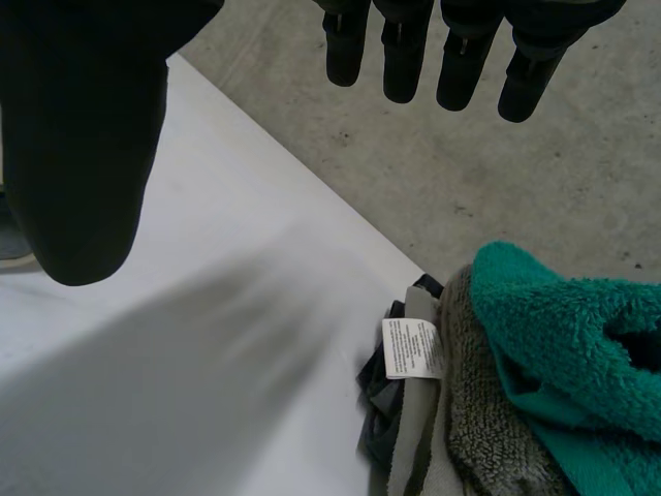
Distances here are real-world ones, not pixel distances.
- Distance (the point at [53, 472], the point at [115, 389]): 3.7 centimeters
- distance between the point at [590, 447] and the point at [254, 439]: 13.8 centimeters
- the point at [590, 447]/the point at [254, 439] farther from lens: The point at [254, 439]
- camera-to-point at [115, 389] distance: 16.2 centimeters
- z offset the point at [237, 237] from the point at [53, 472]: 18.8 centimeters
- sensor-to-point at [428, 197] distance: 61.1 centimeters
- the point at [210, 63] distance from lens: 64.9 centimeters
